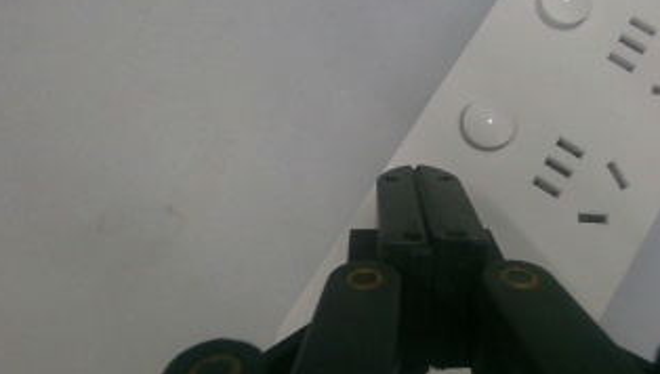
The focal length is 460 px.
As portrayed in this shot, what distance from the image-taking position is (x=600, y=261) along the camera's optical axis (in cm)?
11.3

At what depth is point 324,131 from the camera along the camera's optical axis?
6.20 inches

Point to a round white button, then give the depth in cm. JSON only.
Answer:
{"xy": [488, 122], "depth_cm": 11.9}

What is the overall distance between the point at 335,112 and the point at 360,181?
26 millimetres

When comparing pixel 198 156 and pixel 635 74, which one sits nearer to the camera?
pixel 635 74

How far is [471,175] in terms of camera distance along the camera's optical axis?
0.119 m

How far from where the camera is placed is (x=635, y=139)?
11.6 centimetres

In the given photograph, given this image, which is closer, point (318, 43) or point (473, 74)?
point (473, 74)

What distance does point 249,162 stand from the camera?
158mm

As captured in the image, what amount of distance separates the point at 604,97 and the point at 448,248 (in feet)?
0.264

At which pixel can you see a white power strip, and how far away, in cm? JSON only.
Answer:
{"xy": [593, 120], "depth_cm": 11.8}

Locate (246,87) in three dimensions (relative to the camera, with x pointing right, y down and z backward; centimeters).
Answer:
(-2.9, -3.5, -16.2)

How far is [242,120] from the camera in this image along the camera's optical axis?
6.33 inches

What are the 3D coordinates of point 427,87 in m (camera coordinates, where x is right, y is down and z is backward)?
(0.034, -0.035, -0.157)

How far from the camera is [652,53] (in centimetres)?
11.9

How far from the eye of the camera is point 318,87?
16.0cm

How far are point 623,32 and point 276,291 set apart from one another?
5.10 inches

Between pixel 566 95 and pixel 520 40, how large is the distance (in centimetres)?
2.0
